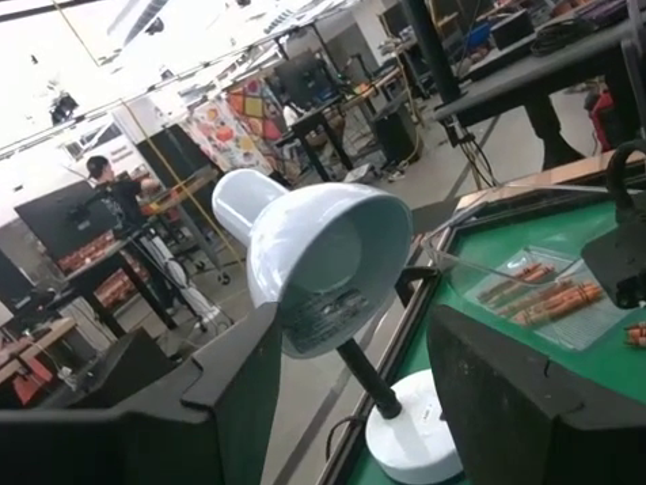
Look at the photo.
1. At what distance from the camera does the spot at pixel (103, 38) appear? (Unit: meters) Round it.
About 4.66 meters.
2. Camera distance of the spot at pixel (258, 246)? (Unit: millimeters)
About 281 millimeters.
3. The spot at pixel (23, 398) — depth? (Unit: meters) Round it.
About 2.30 meters.
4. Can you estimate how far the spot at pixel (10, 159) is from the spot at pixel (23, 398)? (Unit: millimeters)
About 2947 millimeters.
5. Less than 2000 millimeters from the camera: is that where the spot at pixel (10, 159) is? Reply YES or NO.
NO.
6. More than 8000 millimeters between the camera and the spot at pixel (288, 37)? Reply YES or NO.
NO.
